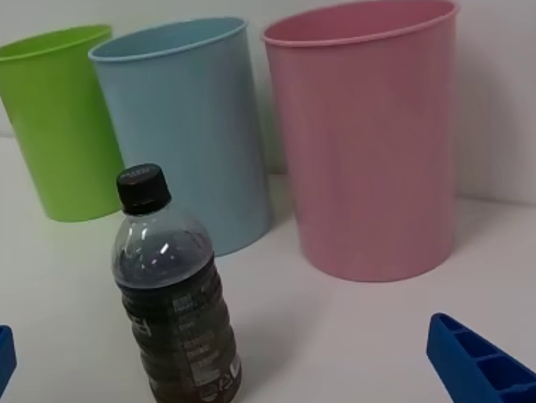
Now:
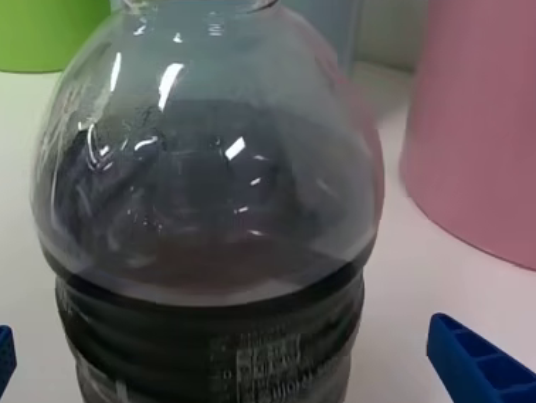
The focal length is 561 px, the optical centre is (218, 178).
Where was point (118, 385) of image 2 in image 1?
[143, 321]
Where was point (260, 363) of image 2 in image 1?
[180, 305]
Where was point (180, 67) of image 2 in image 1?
[144, 228]
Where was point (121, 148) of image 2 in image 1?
[132, 250]
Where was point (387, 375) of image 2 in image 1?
[278, 338]
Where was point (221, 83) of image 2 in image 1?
[154, 230]
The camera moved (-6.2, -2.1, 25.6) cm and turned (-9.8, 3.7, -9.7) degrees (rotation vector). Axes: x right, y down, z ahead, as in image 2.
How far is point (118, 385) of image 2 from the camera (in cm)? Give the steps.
Match in image 1: (143, 321)
Lens distortion: small
Without the rotation = (143, 321) rotated by (9.8, -3.7, 9.7) degrees = (94, 206)
Disparity in y = 206 - 385 = -179 px
Pixels from centre = 206 - 178 = 28 px
Depth = (focal length * move down - pixels from centre * move ahead) / disparity = (561 * (-2.1) - 28 * 25.6) / (-179) = (-1178.1 - 716.8) / (-179) = -1894.9 / (-179) = 10.6 cm
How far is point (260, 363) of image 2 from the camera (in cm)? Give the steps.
Match in image 1: (180, 305)
Lens distortion: small
Without the rotation = (180, 305) rotated by (9.8, -3.7, 9.7) degrees = (132, 197)
Disparity in y = 197 - 363 = -166 px
Pixels from centre = 197 - 178 = 19 px
Depth = (focal length * move down - pixels from centre * move ahead) / disparity = (561 * (-2.1) - 19 * 25.6) / (-166) = (-1178.1 - 486.4) / (-166) = -1664.5 / (-166) = 10.0 cm
